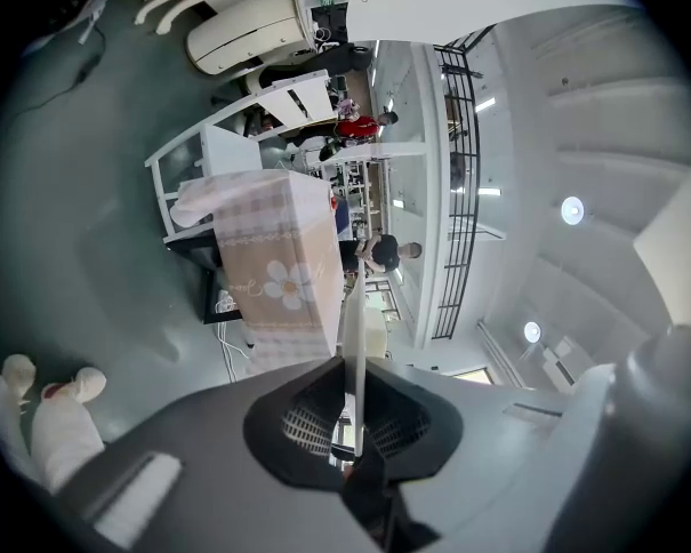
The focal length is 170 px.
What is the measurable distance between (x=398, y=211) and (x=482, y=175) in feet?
7.575

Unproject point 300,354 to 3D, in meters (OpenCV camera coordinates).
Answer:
(-0.175, 0.305, 0.633)

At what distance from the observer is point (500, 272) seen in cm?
357.8

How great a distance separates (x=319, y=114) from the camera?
57.2 centimetres

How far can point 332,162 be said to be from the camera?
2.836 meters

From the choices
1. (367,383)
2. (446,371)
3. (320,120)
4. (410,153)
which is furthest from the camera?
(446,371)

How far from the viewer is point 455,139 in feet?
8.097

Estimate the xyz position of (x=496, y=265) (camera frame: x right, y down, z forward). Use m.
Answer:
(3.832, -0.266, 3.535)

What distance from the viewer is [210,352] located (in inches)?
30.12

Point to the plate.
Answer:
(355, 328)

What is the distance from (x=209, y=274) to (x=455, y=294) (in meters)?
4.799

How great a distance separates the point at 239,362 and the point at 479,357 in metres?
5.594

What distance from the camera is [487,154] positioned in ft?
8.833

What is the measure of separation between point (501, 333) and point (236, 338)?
6.134m

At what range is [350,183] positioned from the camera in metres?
3.222

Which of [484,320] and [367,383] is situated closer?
[367,383]

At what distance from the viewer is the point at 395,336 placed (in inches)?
192.71

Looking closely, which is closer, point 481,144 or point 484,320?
point 481,144
